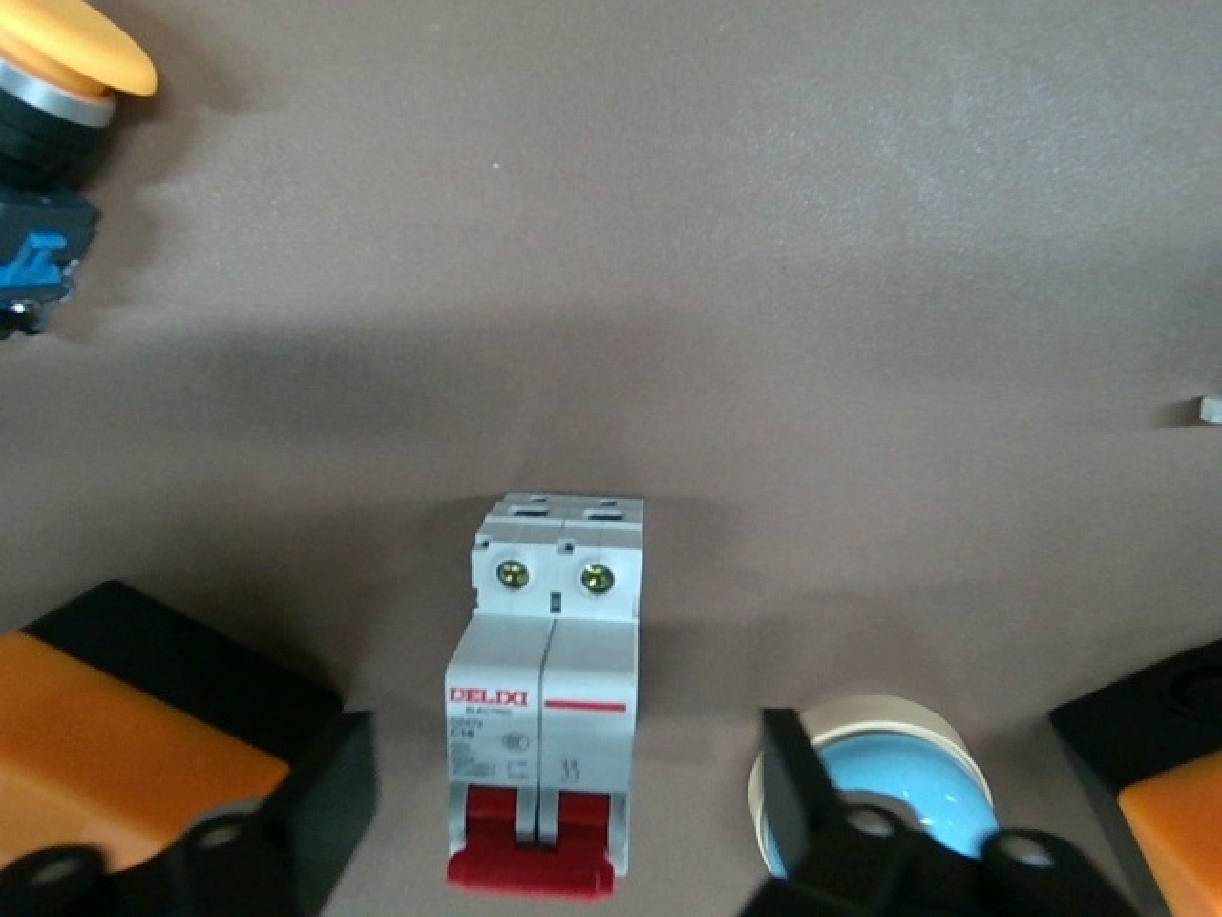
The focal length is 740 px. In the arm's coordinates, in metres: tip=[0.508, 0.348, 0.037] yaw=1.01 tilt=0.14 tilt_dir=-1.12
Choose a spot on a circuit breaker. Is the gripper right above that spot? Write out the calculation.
Circuit breaker: at (550, 688)
Going straight down, the gripper lands at: (567, 730)
Offset right in the picture ≈ 0.001 m
Offset up in the picture ≈ 0.025 m
Picture right, in the arm's axes = (cos(yaw), sin(yaw)) = (cos(1.01), sin(1.01)) = (0.532, 0.847)
Picture up, in the arm's axes = (-sin(yaw), cos(yaw)) = (-0.847, 0.532)
Move = offset right × picture right + offset up × picture up = 0.001 × (0.532, 0.847) + 0.025 × (-0.847, 0.532) = (-0.021, 0.014) m
New position = tip + move = (0.508, 0.348) + (-0.021, 0.014) = (0.487, 0.362) m
Length of the move = √((-0.021)² + 0.014²) = 0.025 m
Lined up (within 0.02 m)? 0.025 ≥ 0.02, so no
